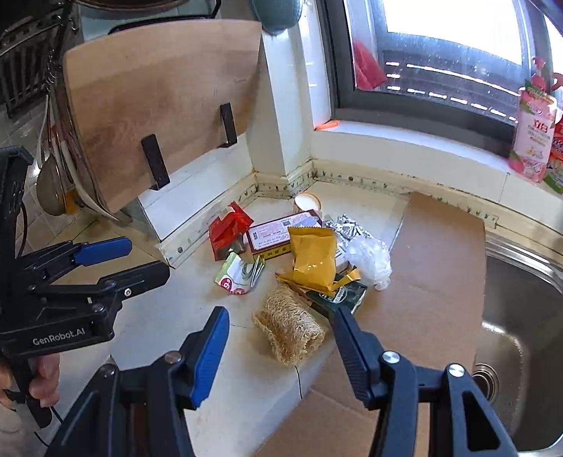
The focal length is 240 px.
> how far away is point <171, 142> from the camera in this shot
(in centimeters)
29.5 centimeters
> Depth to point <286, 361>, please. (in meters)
0.215 meters
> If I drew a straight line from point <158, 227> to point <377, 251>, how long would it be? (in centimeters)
33.4 centimeters
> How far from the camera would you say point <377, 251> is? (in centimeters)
25.4 centimeters
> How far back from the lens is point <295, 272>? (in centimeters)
24.6 centimeters
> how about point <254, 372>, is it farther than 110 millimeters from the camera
yes
